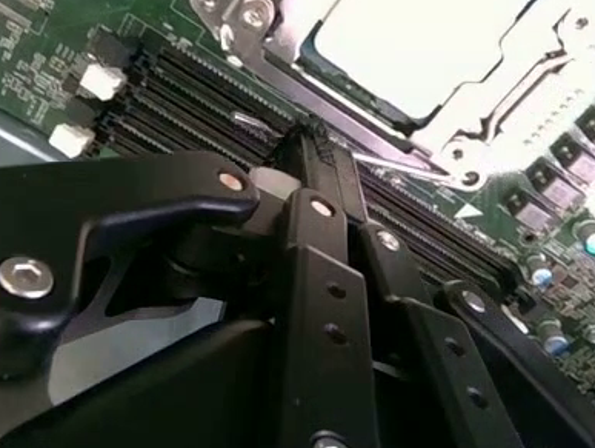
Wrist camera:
Let me check the distance from the point at (506, 174) to the point at (472, 16).
[A] 8.7 cm
[B] 5.5 cm
[C] 2.2 cm
[D] 3.5 cm

[B]

Work out how far the point at (472, 16) is from the camera's viewpoint.
[A] 15.5 cm
[B] 8.3 cm

[A]

Give the depth of the point at (248, 203) relative to the camera.
[A] 5.5 cm
[B] 11.4 cm

[B]

Let me know the depth of the point at (411, 291).
[A] 23.5 cm
[B] 11.4 cm

[B]

